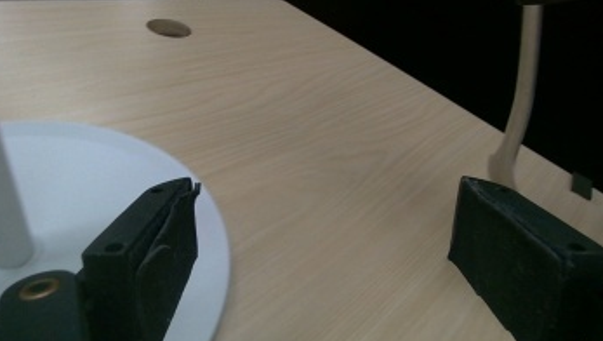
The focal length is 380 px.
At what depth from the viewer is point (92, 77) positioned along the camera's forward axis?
31.8cm

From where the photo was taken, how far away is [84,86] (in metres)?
0.305

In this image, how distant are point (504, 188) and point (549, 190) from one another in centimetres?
35.9

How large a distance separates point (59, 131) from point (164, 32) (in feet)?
0.726

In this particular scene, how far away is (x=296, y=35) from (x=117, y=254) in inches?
19.51

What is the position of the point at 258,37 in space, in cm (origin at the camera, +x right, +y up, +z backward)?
(-5.5, 16.8, -47.8)

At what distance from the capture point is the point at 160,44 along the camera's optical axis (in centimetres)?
39.5

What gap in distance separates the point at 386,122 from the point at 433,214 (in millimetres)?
130

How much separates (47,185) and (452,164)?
335mm

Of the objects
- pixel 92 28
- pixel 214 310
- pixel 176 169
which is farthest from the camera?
pixel 92 28

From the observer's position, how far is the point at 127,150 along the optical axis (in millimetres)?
243

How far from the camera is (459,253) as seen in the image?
9.8 cm

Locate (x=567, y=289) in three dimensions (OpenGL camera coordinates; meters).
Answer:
(0.046, -0.021, -0.066)

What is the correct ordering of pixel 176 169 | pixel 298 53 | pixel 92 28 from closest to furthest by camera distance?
pixel 176 169 < pixel 92 28 < pixel 298 53

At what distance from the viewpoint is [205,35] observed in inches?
17.33

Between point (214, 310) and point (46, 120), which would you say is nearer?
point (214, 310)

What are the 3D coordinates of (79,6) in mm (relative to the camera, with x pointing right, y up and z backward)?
(-246, 181, -409)

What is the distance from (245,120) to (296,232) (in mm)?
125

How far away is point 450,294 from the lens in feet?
0.805

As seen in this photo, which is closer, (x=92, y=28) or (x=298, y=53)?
(x=92, y=28)

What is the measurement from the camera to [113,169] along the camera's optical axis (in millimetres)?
229

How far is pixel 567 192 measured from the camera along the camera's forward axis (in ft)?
1.297

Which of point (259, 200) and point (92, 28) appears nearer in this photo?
point (259, 200)
